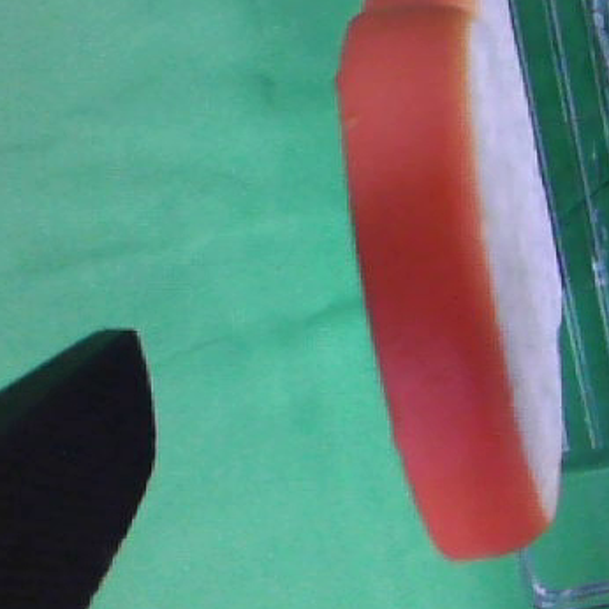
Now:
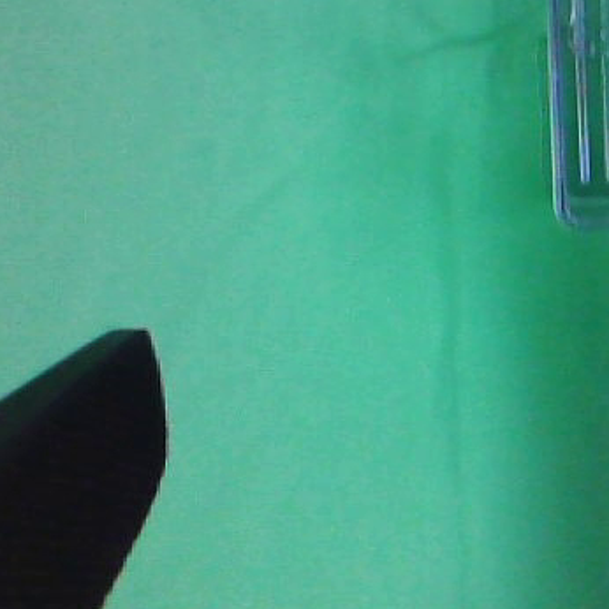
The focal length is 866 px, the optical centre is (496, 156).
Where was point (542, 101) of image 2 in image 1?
hidden
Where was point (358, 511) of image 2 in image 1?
out of view
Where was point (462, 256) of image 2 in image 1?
[417, 562]
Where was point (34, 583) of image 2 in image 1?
on the gripper
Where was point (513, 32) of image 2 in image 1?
hidden
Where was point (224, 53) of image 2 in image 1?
hidden
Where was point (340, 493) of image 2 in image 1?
out of view
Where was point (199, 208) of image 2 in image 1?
hidden
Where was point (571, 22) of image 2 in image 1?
hidden
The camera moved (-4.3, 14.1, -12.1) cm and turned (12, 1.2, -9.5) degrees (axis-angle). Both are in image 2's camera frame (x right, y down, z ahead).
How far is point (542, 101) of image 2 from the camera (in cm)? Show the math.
Same point in image 1: hidden, so can't triangulate
Depth: about 37.4 cm
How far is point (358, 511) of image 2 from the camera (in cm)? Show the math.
Same point in image 1: out of view, so can't triangulate
Depth: about 37.8 cm
